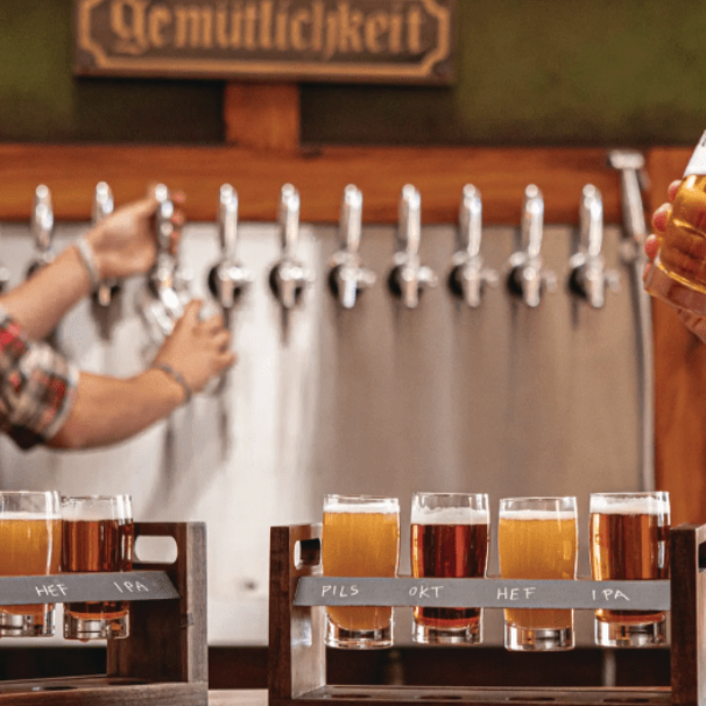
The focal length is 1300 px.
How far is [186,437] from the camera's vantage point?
9.45 feet

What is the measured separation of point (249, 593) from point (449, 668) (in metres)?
0.46

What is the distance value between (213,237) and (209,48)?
1.51 ft

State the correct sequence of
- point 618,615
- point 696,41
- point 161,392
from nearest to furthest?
point 618,615 < point 161,392 < point 696,41

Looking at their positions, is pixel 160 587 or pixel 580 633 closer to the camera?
pixel 160 587

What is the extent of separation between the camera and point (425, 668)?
2.81 meters

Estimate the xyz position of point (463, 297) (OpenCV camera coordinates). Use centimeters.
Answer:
(25, -12, 291)

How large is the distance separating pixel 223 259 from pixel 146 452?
47cm

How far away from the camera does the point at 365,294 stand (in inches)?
114

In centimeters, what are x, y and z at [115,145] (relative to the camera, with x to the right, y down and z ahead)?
(-56, -49, 305)

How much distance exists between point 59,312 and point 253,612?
0.76 meters

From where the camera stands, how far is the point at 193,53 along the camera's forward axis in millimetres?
3027

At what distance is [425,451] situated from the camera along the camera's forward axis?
2900mm

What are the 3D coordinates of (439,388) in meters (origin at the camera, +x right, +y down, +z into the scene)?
(0.19, 0.08, 2.91)

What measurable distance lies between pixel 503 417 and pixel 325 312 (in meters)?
0.46

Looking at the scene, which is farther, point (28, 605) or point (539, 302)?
point (539, 302)

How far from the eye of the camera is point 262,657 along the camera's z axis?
9.04 feet

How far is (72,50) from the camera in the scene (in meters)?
3.08

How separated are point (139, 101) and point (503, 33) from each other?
89cm

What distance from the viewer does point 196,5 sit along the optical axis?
2993 millimetres

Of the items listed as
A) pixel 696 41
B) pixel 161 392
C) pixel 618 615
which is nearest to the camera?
pixel 618 615

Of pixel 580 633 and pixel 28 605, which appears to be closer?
pixel 28 605

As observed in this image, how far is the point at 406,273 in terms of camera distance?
9.21ft
